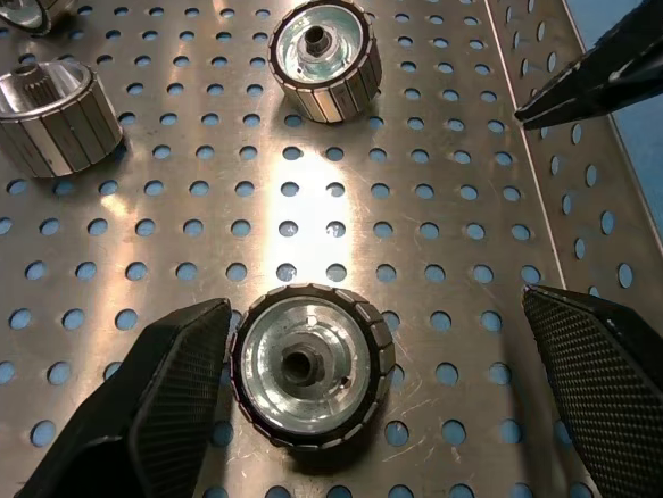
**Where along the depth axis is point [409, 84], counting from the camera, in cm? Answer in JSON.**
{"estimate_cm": 16.2}

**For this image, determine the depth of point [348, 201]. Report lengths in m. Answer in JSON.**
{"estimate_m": 0.138}

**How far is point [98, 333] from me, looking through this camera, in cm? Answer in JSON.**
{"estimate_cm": 11.7}

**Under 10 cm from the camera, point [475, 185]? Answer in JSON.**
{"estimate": false}

